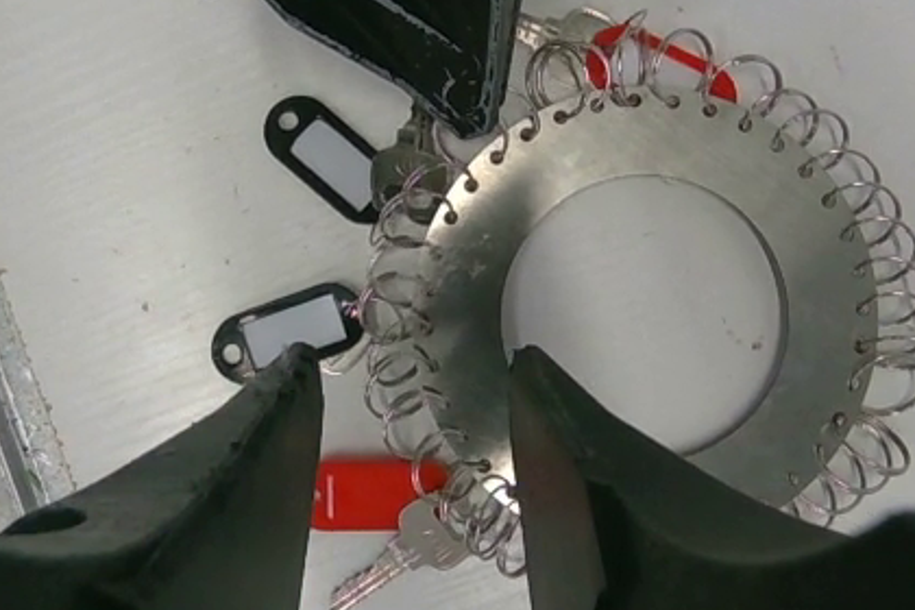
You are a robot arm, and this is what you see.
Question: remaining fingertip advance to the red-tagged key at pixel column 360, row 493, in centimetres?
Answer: 2.8 centimetres

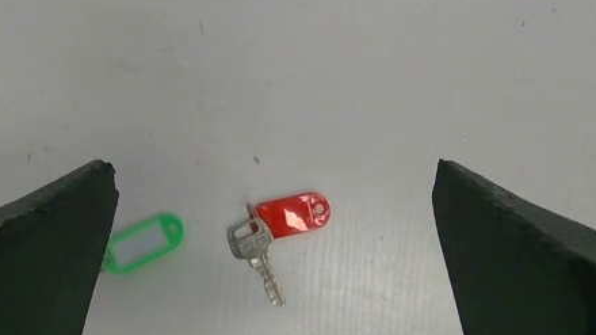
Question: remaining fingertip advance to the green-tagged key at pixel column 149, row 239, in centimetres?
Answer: 5.4 centimetres

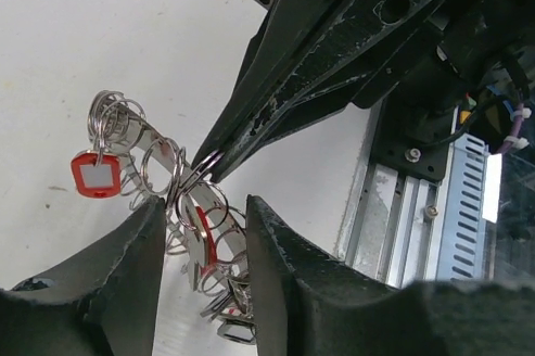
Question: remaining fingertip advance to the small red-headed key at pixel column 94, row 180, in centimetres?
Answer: 3.4 centimetres

